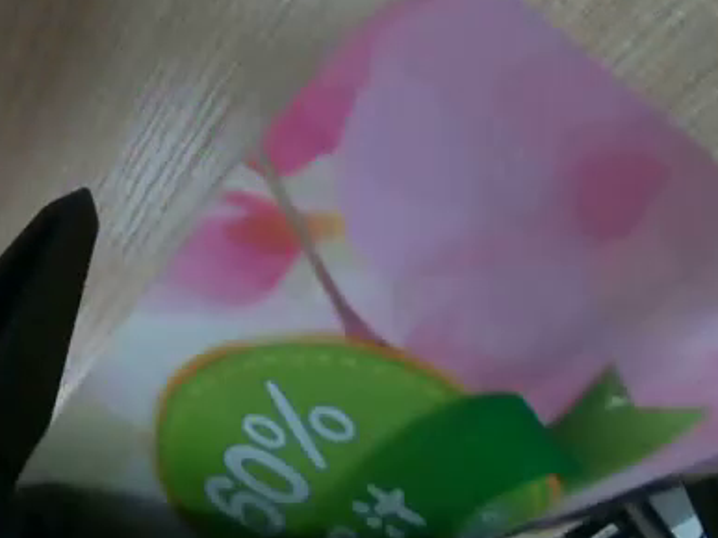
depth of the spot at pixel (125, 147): 23.0 cm.
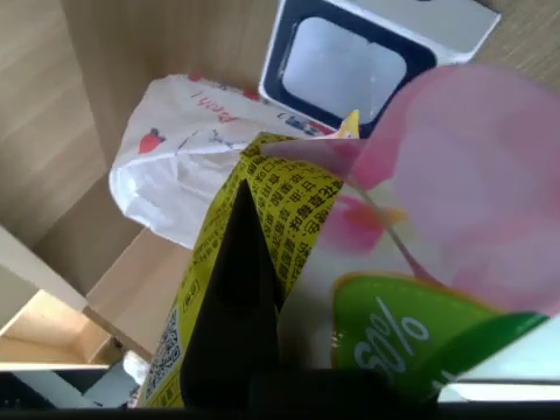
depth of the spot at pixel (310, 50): 22.1 cm.
